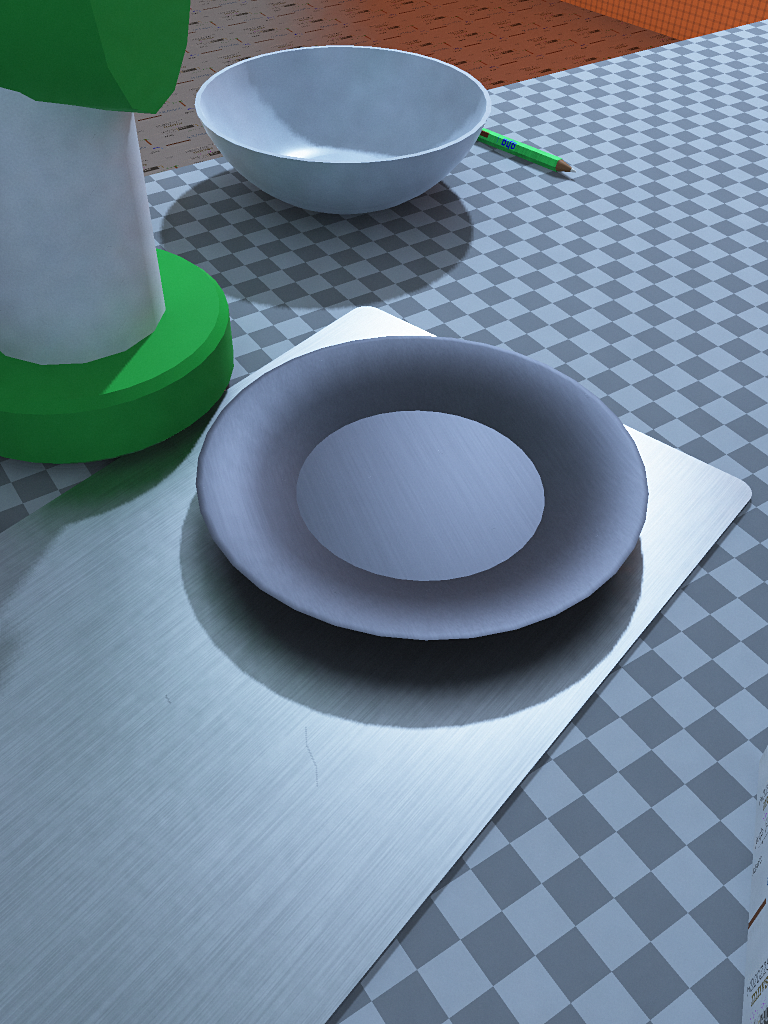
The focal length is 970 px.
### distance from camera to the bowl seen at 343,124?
66.1 centimeters.

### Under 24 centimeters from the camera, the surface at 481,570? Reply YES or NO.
NO.

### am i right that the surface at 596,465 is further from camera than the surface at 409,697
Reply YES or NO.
YES.

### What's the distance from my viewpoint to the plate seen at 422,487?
41.3 centimeters.

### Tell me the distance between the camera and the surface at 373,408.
44.9 centimeters.

